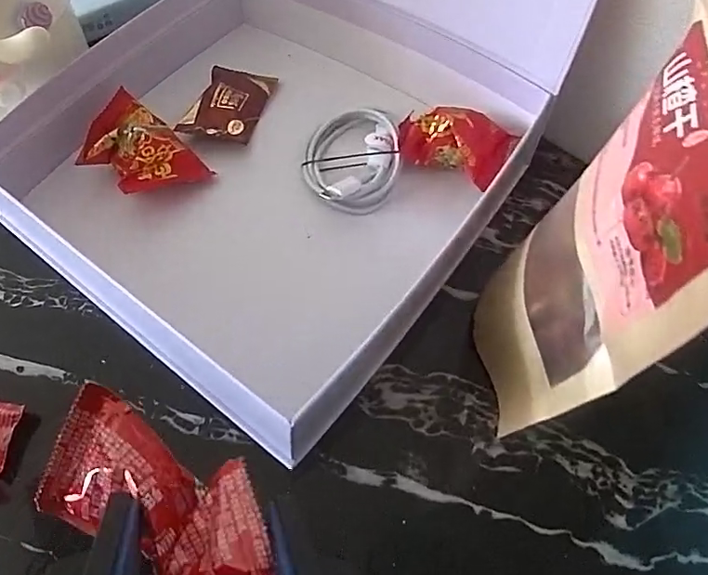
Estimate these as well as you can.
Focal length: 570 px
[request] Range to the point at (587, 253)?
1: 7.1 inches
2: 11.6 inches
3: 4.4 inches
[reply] 1
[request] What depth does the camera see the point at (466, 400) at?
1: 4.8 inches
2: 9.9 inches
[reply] 2
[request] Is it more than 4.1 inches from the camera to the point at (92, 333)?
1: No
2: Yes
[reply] 2
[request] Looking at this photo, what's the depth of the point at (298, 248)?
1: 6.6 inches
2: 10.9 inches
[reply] 2
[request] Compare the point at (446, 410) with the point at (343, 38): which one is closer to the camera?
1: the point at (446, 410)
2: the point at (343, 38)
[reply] 1
